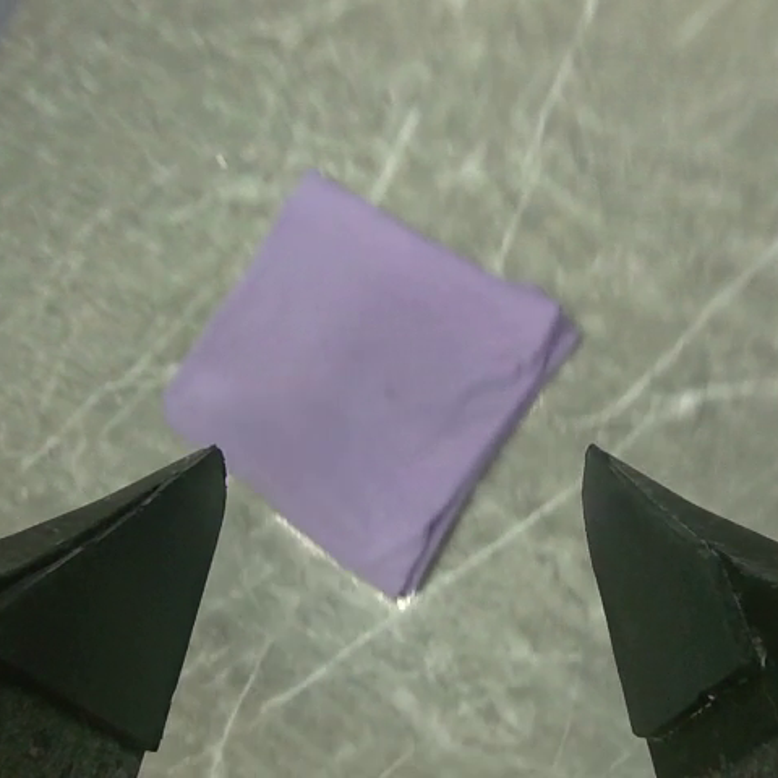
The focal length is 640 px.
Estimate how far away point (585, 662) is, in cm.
38.6
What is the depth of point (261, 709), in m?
0.44
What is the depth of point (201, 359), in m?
0.50
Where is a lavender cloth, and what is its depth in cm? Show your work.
Position in the image: (362, 376)
Opposite edges: (277, 510), (446, 250)
Size in pixels = sqrt((446 - 277)**2 + (510 - 250)**2) = 310 px
Physical size ~ 22.1 cm
Depth = focal length * physical size / size in pixels = 640 * 22.1 / 310 = 45.6 cm
